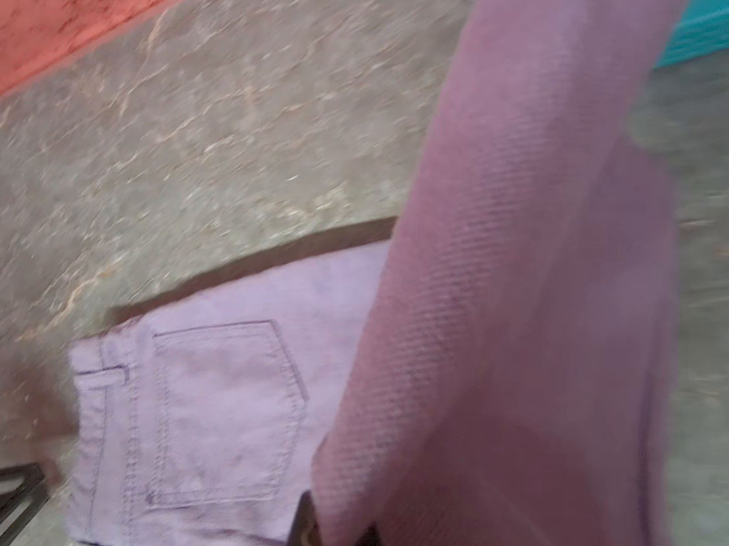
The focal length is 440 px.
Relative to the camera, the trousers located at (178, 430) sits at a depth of 0.365 meters.
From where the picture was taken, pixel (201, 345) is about 0.367 meters away.
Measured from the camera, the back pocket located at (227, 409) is 0.354 meters away.
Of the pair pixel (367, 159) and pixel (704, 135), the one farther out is pixel (367, 159).
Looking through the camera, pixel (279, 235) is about 0.359 meters away.
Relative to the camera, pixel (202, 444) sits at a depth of 0.357 meters.
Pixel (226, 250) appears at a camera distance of 0.378 meters.
